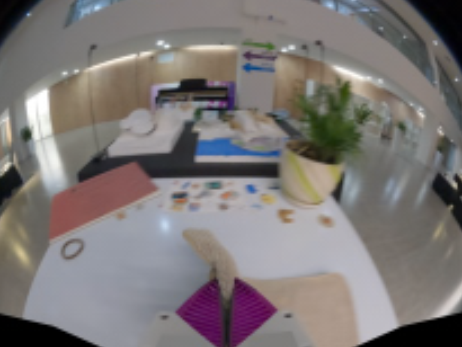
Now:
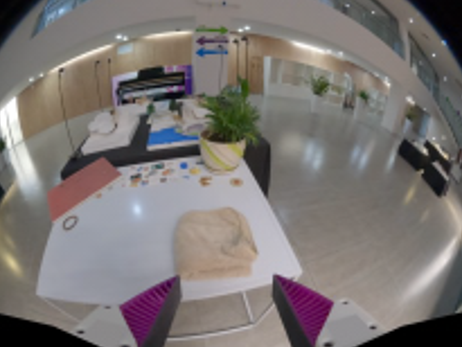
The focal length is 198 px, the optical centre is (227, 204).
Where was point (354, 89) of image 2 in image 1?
[392, 119]
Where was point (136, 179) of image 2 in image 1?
[180, 199]
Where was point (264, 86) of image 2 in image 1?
hidden
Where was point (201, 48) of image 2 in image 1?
[247, 63]
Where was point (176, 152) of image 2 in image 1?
[237, 168]
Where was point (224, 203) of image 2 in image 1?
[318, 254]
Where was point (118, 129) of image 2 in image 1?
[157, 132]
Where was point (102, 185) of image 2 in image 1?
[128, 201]
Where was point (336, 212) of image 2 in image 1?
[384, 253]
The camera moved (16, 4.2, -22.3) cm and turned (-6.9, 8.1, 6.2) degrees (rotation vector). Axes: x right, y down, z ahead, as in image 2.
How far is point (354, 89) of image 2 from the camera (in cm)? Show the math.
Match in image 1: (392, 119)
Lens distortion: too large to triangulate
Depth: about 530.7 cm
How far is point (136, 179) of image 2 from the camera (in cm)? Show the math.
Match in image 1: (180, 199)
Lens distortion: too large to triangulate
Depth: about 72.4 cm
